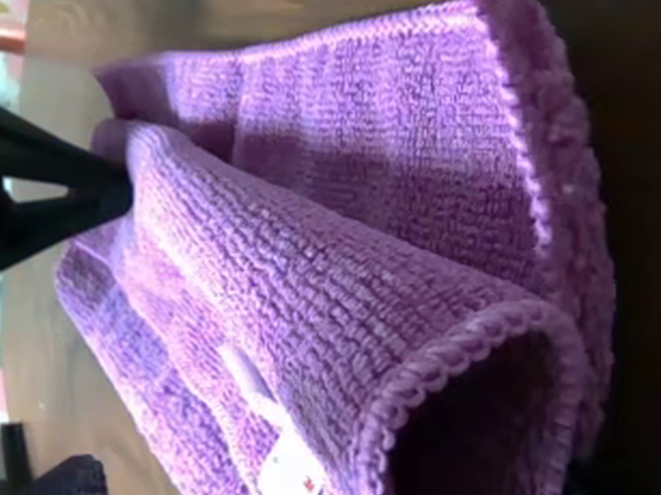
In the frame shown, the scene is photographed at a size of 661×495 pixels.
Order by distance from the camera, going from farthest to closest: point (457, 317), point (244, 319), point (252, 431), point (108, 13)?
1. point (108, 13)
2. point (252, 431)
3. point (244, 319)
4. point (457, 317)

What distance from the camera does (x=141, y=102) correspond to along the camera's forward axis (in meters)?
0.285

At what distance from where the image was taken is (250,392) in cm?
15.0

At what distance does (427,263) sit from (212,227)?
63 millimetres

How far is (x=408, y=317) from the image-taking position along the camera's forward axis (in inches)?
3.44

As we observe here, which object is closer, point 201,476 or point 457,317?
point 457,317

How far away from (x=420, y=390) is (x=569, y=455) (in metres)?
0.022

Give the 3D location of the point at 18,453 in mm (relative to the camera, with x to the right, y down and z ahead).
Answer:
(-291, 192, 644)

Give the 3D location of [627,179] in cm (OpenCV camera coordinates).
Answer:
(3.9, -0.9, 9.1)

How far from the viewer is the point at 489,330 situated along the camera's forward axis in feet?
0.258

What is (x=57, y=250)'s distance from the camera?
0.538m

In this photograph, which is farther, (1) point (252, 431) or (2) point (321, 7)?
(2) point (321, 7)

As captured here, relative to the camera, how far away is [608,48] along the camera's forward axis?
95mm

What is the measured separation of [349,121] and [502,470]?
0.262 feet

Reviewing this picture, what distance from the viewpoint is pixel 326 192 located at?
152mm

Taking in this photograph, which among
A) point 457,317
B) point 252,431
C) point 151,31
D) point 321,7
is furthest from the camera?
point 151,31

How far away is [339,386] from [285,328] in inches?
0.79

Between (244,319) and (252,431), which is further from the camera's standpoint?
(252,431)

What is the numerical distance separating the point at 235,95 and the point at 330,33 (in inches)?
2.03

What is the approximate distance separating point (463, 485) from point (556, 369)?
2.2 centimetres

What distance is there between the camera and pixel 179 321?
0.659 feet

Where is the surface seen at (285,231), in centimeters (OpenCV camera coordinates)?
(-0.8, -0.3, 12.3)

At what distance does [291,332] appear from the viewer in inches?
4.10
